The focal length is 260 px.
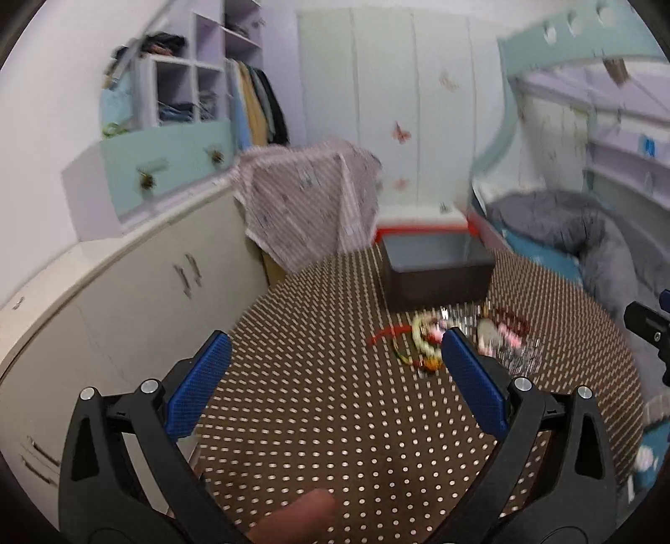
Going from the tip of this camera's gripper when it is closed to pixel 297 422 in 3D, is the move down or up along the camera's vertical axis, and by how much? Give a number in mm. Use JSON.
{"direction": "down", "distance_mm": 105}

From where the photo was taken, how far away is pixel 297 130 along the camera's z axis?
1488 mm

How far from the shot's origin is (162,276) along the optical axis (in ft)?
2.02

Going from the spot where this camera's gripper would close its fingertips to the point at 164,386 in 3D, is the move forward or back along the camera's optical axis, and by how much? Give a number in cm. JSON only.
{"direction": "back", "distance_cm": 6.7}

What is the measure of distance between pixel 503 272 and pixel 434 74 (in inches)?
60.24

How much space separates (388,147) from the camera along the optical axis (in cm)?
154.2

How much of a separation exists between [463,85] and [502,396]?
1.83 m

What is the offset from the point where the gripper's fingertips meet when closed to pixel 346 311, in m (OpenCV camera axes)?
(0.012, 0.032, 0.194)

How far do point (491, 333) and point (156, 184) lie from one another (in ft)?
3.05

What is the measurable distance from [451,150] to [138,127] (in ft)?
5.55

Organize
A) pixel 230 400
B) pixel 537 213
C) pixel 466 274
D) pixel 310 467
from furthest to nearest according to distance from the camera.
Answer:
pixel 537 213
pixel 466 274
pixel 230 400
pixel 310 467

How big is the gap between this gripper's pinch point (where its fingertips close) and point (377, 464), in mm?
126

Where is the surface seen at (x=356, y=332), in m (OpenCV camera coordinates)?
(0.023, 0.084, 0.288)

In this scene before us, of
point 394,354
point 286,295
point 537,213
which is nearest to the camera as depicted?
point 394,354

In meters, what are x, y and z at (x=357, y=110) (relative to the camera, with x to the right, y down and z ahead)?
(0.132, -0.948, 1.451)

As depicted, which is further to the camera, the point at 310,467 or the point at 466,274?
the point at 466,274

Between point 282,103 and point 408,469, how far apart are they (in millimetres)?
1748

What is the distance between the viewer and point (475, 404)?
73mm

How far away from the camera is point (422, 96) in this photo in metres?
1.34

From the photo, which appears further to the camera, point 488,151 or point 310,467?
point 488,151

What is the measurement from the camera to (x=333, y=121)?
4.931ft

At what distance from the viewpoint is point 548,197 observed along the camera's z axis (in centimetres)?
113.2

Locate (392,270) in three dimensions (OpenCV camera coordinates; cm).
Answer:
(6.2, 1.3, 28.6)

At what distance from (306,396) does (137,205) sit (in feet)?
2.48

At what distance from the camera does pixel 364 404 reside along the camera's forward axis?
0.20 meters

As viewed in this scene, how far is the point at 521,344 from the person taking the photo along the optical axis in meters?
0.23

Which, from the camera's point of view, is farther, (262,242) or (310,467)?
(262,242)
